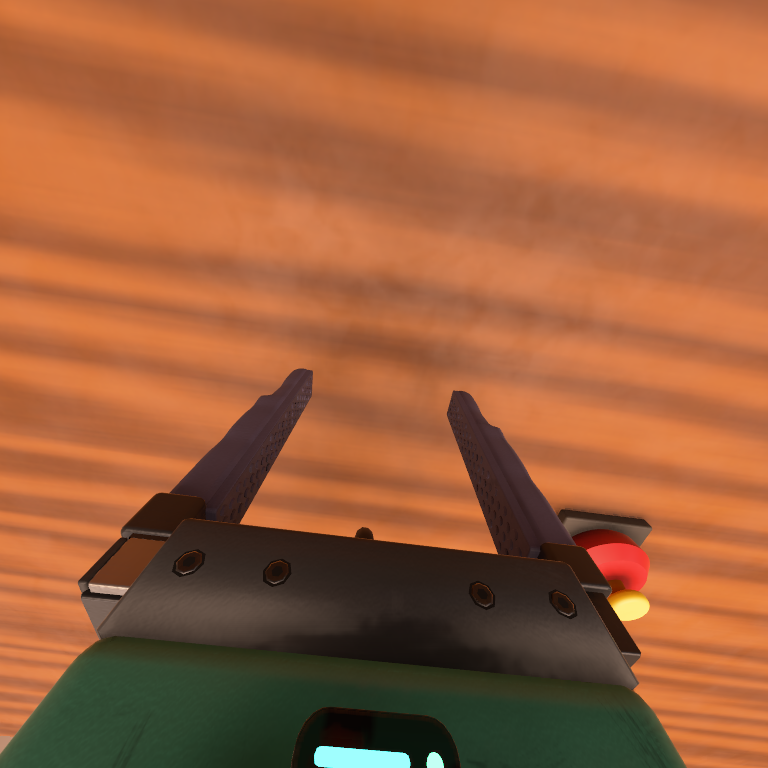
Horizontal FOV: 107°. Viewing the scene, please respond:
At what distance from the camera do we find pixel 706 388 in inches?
7.65

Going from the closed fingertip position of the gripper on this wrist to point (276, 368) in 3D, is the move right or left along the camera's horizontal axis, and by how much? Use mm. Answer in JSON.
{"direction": "left", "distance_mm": 72}

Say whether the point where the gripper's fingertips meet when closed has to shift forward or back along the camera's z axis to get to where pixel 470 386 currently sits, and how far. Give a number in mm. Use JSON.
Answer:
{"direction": "forward", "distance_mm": 29}

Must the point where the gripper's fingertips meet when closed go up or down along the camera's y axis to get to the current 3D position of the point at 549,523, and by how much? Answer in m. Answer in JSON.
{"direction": "down", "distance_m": 0.035}

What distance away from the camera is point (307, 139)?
0.475ft

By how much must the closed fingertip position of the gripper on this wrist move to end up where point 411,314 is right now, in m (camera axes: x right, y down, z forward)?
(0.018, -0.049, 0.010)

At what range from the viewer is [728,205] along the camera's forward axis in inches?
6.01

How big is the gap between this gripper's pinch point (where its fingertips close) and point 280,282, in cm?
9.0

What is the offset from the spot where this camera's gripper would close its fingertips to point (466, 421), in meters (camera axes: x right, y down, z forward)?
(0.041, 0.013, -0.032)

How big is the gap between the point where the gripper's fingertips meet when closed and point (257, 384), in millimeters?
93

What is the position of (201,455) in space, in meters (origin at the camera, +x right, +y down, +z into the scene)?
(-0.144, 0.056, 0.225)

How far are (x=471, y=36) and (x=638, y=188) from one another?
111 mm

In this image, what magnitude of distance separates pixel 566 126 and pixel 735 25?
0.074m

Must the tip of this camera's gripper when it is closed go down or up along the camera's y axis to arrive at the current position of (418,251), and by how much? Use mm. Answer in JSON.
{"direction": "up", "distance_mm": 81}

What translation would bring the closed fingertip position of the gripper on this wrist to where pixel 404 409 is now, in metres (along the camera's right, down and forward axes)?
(0.016, 0.013, 0.037)

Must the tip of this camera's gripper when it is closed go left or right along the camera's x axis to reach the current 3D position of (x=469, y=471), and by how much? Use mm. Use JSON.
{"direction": "right", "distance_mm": 38}

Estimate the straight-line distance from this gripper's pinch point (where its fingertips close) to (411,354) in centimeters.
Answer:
3.8

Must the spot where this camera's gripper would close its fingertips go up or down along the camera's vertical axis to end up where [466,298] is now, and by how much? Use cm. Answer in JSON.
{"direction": "up", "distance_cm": 5.7}

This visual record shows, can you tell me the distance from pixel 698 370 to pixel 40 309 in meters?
0.429

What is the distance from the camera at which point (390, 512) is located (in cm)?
24.5
